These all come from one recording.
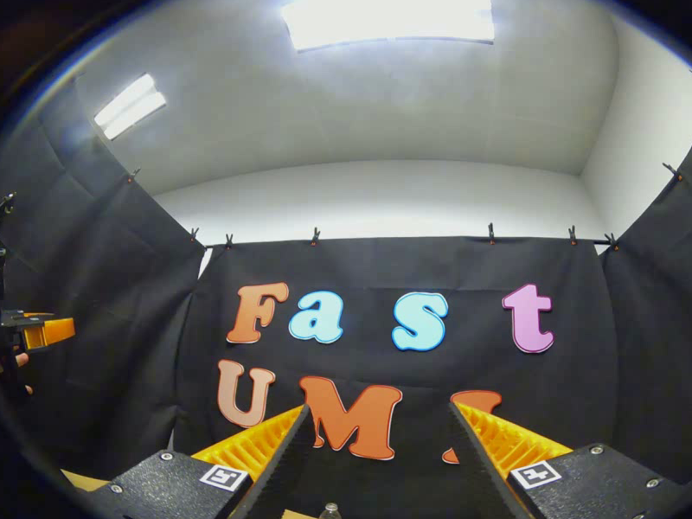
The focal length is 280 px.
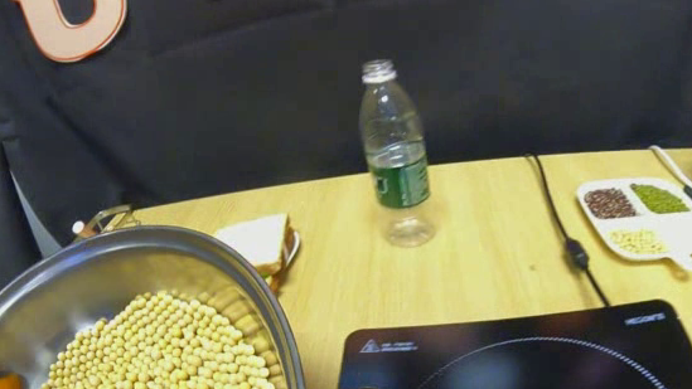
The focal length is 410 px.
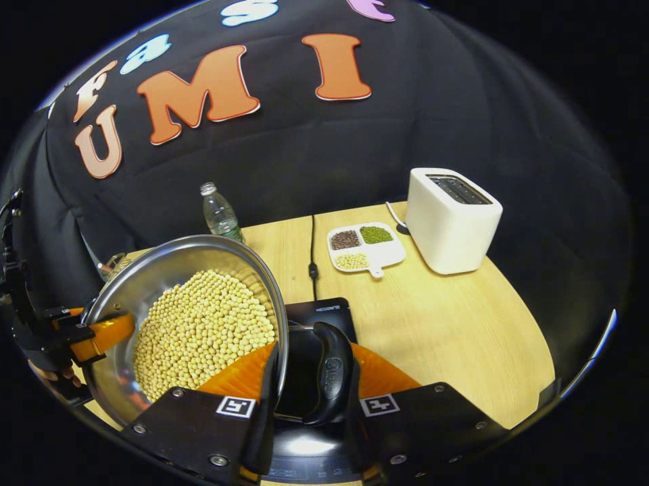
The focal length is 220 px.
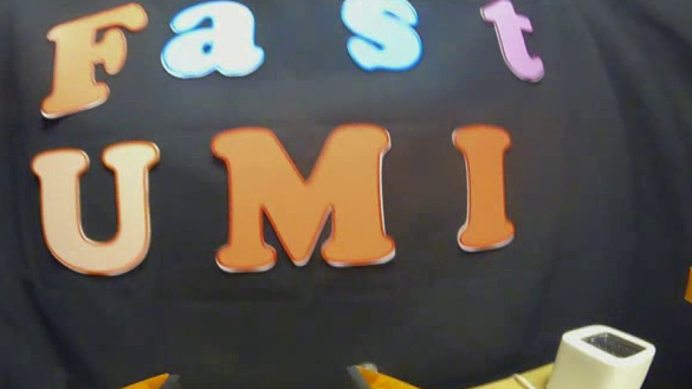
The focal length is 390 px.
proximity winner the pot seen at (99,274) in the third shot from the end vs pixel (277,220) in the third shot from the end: The pot seen at (99,274) in the third shot from the end.
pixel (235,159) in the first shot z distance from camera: 2.62 m.
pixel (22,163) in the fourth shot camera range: 0.57 m.
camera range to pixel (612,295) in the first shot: 0.60 m.
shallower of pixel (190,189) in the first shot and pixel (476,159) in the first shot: Pixel (476,159) in the first shot.
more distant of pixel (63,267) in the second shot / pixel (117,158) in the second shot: Pixel (117,158) in the second shot.
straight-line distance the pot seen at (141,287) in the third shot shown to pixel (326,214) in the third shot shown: 0.51 m.
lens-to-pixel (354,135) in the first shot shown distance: 2.21 m.
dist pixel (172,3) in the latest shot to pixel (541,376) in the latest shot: 1.18 m.
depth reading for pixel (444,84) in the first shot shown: 1.56 m.
